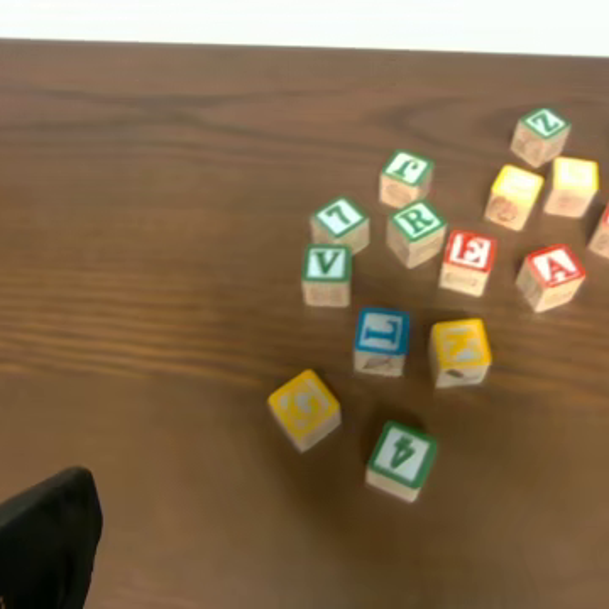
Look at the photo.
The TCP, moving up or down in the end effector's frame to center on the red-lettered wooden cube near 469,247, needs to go 54 mm down.
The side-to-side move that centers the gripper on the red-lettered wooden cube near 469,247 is 73 mm to the right.
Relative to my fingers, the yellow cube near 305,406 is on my left.
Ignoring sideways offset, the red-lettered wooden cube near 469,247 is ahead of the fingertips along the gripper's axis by 273 mm.
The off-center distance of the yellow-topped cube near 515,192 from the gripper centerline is 110 mm to the right.
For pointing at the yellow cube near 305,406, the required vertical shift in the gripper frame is down.
